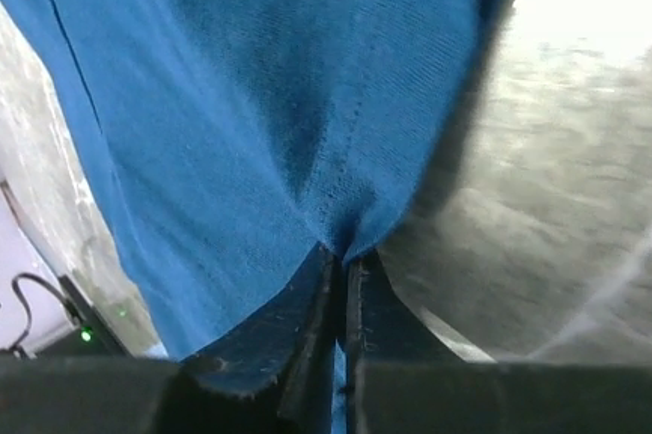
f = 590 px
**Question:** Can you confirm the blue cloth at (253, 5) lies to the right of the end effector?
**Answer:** no

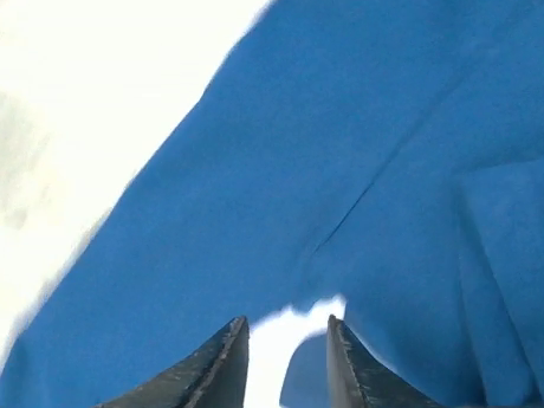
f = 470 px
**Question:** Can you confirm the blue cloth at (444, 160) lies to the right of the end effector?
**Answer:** yes

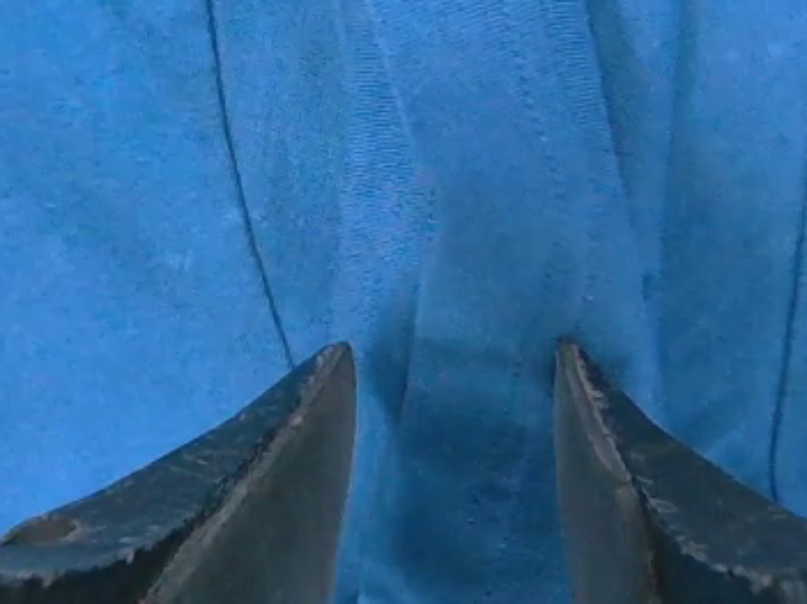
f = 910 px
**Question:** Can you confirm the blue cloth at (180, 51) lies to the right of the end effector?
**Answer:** no

